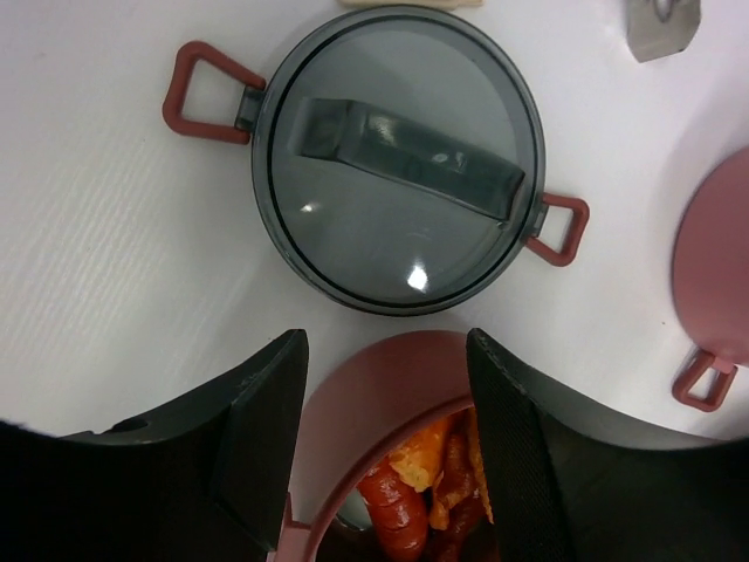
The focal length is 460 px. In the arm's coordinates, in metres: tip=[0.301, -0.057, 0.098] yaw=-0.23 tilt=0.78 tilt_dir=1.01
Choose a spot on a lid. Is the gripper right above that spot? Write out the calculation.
Lid: at (399, 143)
Going straight down, the gripper lands at: (340, 302)
Error right in the picture ≈ 0.017 m
Error up in the picture ≈ 0.068 m
Picture right, in the arm's axes = (cos(yaw), sin(yaw)) = (cos(-0.23), sin(-0.23)) = (0.974, -0.228)
Picture up, in the arm's axes = (-sin(yaw), cos(yaw)) = (0.228, 0.974)
Move = error right × picture right + error up × picture up = 0.017 × (0.974, -0.228) + 0.068 × (0.228, 0.974) = (0.032, 0.062) m
New position = tip + move = (0.301, -0.057) + (0.032, 0.062) = (0.333, 0.005) m
Length of the move = √(0.032² + 0.062²) = 0.070 m
Lined up (within 0.02 m)? 0.070 ≥ 0.02, so no
